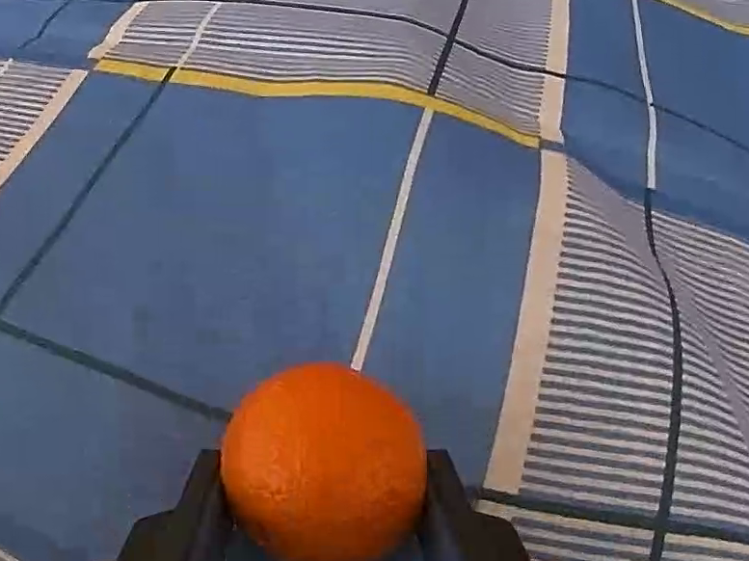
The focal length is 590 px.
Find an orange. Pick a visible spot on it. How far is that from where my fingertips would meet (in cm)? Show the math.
Where the fingertips would meet: pixel (327, 471), depth ≈ 12.9 cm
Orange: pixel (321, 451), depth ≈ 9.5 cm
Ahead = object depth - fingertip depth = 9.5 - 12.9 = -3.4 cm
Right of the fingertips ≈ -0.1 cm
Down from the fingertips ≈ -1.3 cm
Straight-line distance = √(ahead² + right² + down²) = √((-3.4)² + (-0.1)² + (-1.3)²) = 3.6 cm
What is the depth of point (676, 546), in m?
0.102
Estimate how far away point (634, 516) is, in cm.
10.8
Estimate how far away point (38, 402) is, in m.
0.133
